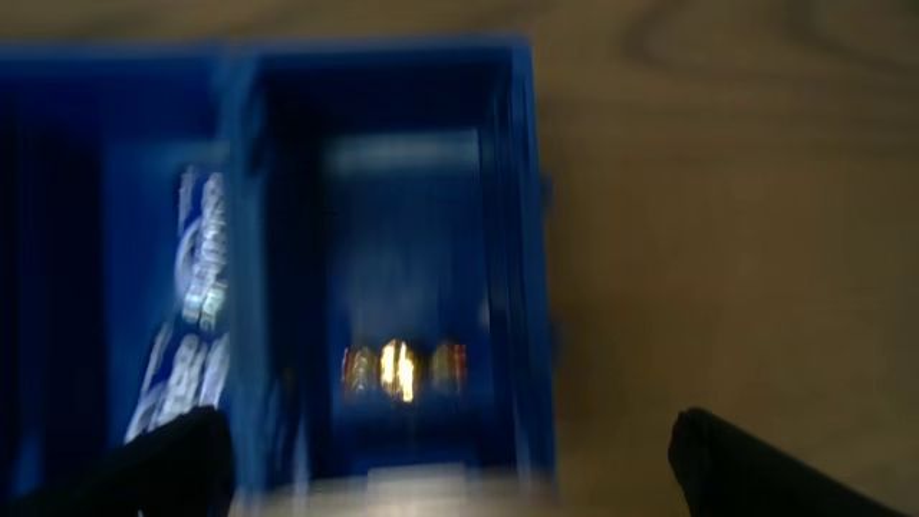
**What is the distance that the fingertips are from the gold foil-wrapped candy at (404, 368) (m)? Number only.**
0.131

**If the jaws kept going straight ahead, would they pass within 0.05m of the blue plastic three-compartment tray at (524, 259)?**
yes

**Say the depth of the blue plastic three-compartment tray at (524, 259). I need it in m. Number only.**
0.158

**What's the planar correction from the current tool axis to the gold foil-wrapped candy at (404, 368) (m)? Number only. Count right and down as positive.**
-0.027, 0.078

